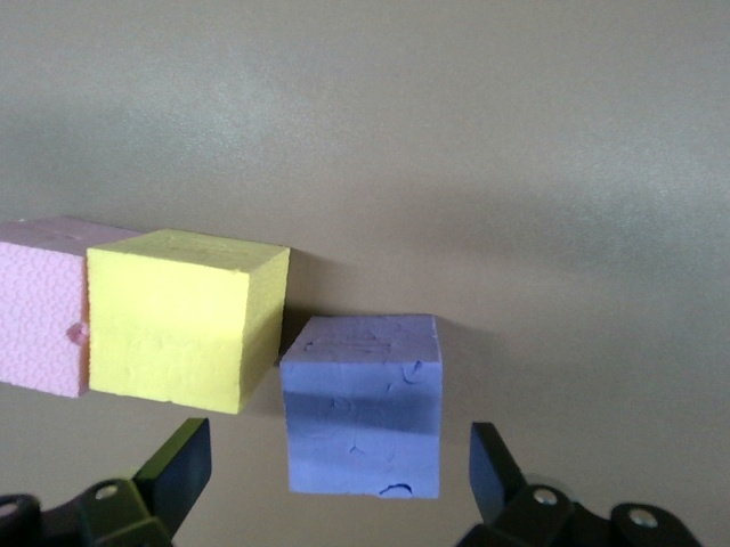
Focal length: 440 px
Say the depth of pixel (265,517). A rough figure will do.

In camera coordinates, pixel (265,517) has a depth of 259 millimeters.

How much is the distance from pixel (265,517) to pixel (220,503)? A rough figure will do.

From pixel (265,517) to pixel (220,503) it is 28 millimeters.

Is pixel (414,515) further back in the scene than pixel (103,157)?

yes

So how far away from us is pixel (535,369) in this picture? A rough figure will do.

The photo places pixel (535,369) at a depth of 224 millimeters.

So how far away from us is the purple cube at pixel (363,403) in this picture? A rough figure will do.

From the viewpoint of this photo, the purple cube at pixel (363,403) is 172 millimeters away.

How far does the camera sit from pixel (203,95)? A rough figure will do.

The photo places pixel (203,95) at a depth of 205 millimeters.

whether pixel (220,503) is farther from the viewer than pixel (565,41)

yes

